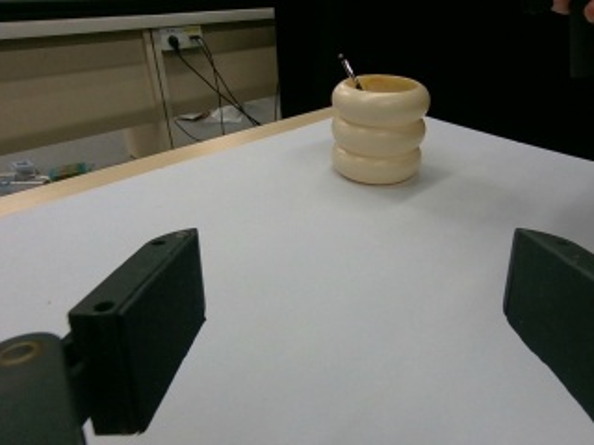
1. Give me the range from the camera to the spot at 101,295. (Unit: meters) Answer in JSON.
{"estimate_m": 0.071}
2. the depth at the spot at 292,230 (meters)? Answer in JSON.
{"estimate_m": 0.368}
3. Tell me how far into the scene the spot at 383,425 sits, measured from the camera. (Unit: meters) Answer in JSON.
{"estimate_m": 0.207}
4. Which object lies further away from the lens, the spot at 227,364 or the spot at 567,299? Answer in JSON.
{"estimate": "spot at 227,364"}
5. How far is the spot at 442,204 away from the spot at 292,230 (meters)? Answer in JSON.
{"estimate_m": 0.158}
